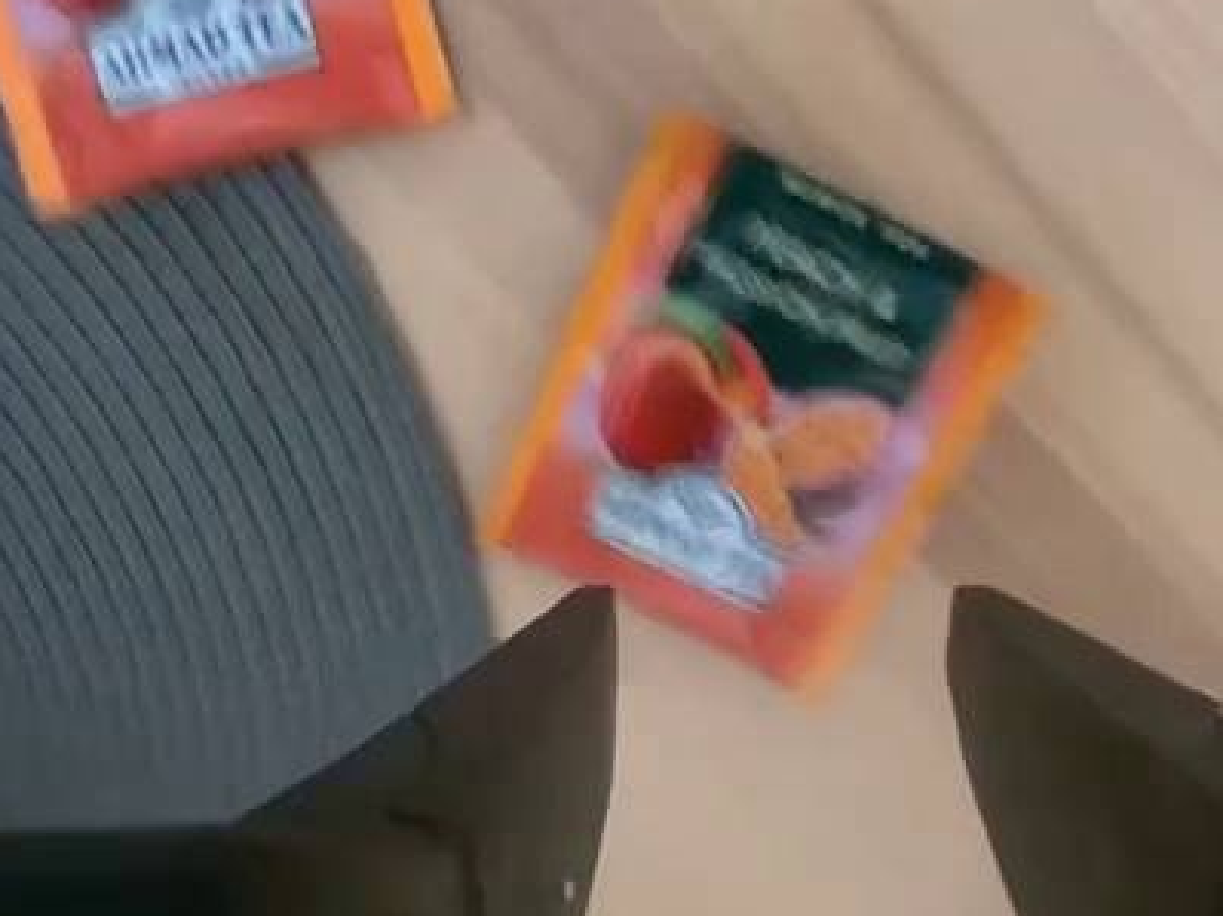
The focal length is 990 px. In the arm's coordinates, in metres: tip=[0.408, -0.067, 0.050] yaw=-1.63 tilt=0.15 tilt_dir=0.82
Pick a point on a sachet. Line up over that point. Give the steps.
Sachet: at (755, 405)
Going straight down, the gripper lands at: (801, 492)
Gap right in the picture: about -0.008 m
Gap up in the picture: about 0.014 m
Picture right, in the arm's axes = (cos(yaw), sin(yaw)) = (cos(-1.63), sin(-1.63)) = (-0.059, -0.998)
Picture up, in the arm's axes = (-sin(yaw), cos(yaw)) = (0.998, -0.059)
Move = gap right * picture right + gap up * picture up = -0.008 * (-0.059, -0.998) + 0.014 * (0.998, -0.059) = (0.014, 0.007) m
New position = tip + move = (0.408, -0.067) + (0.014, 0.007) = (0.422, -0.060) m
Length of the move = sqrt(0.014^2 + 0.007^2) = 0.016 m
Lined up to begin with (within 0.02 m)? 0.016 < 0.02, so yes
